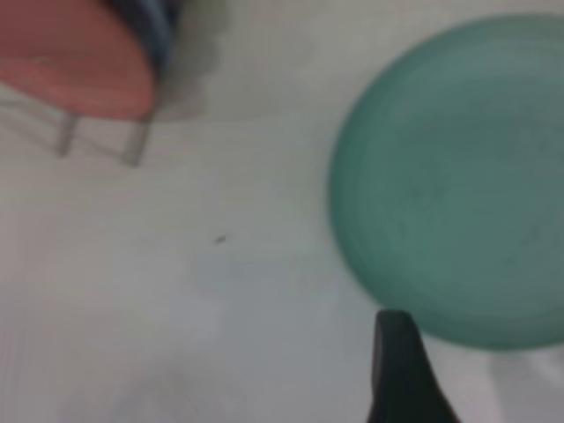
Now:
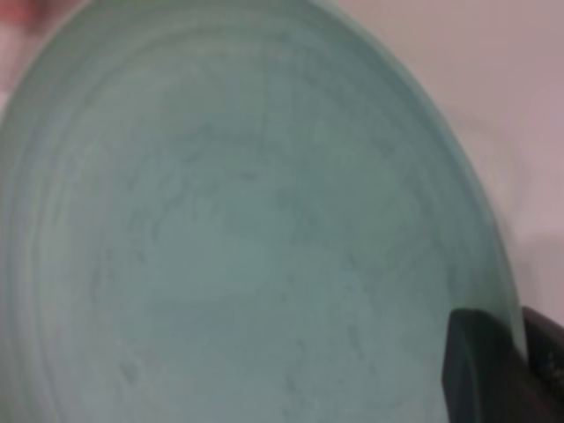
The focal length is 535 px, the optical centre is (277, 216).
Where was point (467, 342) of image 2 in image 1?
on the gripper
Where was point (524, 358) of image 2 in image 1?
on the gripper
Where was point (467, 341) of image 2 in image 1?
on the gripper
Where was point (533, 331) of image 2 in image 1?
on the gripper
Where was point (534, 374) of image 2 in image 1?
on the gripper
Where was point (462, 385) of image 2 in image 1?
on the gripper
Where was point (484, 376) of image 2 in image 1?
on the gripper
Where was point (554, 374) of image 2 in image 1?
on the gripper
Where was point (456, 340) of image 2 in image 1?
on the gripper
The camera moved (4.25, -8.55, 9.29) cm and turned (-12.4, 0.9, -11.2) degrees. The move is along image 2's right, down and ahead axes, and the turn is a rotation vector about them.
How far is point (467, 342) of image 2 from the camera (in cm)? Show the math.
Match in image 1: it moves with the camera, so can't triangulate
Estimated depth ~ 10.7 cm
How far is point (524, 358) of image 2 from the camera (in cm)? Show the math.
Match in image 1: it moves with the camera, so can't triangulate
Estimated depth ~ 11.5 cm
